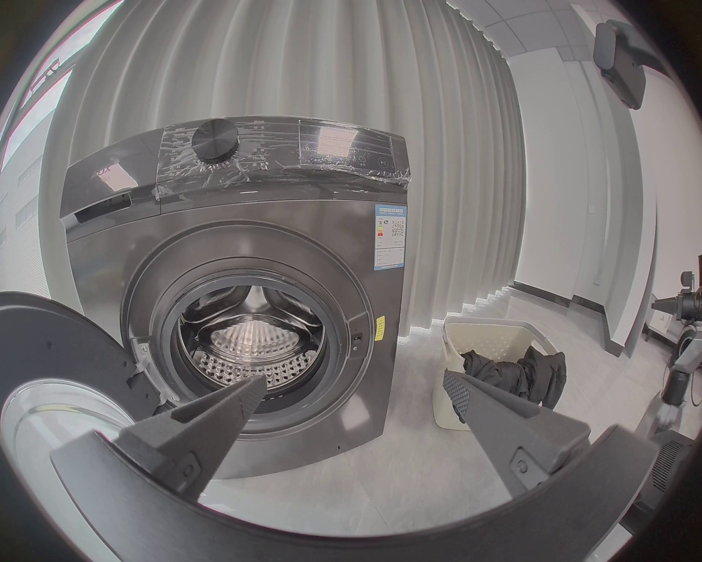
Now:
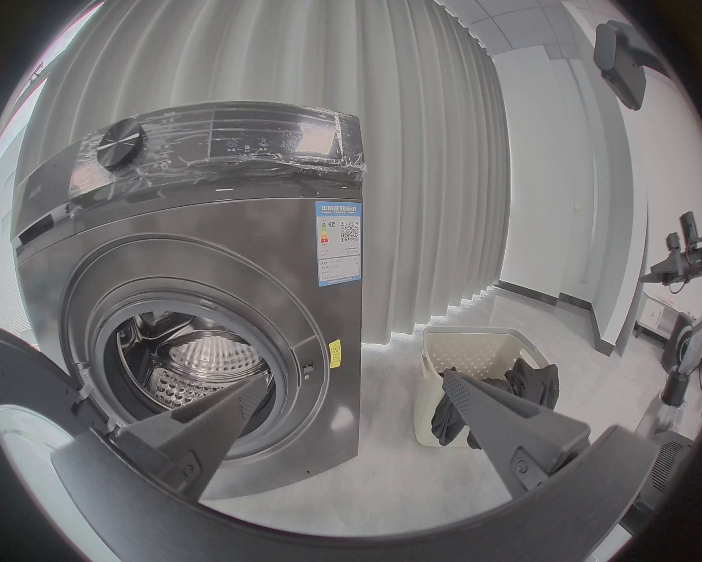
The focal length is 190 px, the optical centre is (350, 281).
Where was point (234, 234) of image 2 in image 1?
[315, 225]
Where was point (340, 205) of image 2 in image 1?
[392, 208]
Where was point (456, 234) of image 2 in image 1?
[473, 234]
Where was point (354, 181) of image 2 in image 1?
[402, 189]
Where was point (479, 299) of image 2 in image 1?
[494, 299]
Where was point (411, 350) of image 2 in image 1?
[429, 343]
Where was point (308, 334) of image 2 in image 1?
[360, 310]
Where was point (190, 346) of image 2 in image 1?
[231, 330]
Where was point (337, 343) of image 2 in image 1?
[382, 318]
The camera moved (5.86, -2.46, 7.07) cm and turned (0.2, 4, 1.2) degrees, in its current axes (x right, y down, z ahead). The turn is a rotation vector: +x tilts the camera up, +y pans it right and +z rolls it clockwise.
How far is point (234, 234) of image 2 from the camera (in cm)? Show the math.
In image 1: (315, 225)
Lens distortion: too large to triangulate
Depth ~ 18.5 cm
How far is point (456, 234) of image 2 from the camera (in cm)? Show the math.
In image 1: (473, 234)
Lens distortion: too large to triangulate
Depth ~ 111.8 cm
